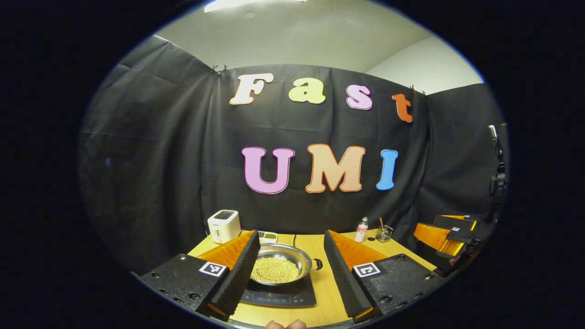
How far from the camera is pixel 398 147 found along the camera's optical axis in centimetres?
80.3

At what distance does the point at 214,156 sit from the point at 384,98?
123.1 cm

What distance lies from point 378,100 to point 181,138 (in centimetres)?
128.9

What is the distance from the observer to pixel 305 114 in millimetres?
783

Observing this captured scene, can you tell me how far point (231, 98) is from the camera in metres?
0.77

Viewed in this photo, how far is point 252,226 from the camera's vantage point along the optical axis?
2.673 feet

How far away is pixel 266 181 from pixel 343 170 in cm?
44.2

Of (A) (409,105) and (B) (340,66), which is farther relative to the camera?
(B) (340,66)

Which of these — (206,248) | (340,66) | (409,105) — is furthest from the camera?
(340,66)

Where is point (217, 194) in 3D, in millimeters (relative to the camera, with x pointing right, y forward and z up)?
(-466, 794, -177)

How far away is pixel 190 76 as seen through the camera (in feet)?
1.93

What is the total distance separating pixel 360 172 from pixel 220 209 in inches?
35.52

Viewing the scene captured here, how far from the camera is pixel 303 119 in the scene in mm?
784

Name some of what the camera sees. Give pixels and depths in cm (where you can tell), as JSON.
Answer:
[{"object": "pot", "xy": [280, 267], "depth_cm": 46.1}, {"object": "glass jar", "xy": [384, 233]}, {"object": "toaster", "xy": [224, 226], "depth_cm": 60.2}, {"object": "little divided dish", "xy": [268, 236], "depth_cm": 76.0}, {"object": "induction cooktop", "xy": [279, 296]}, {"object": "bottle", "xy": [361, 229], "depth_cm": 67.5}]

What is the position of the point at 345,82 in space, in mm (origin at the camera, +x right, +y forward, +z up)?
(345, 770, 663)

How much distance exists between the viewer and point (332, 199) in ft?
2.69

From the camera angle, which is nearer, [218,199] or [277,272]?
[277,272]

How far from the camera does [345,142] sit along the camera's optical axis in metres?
0.80
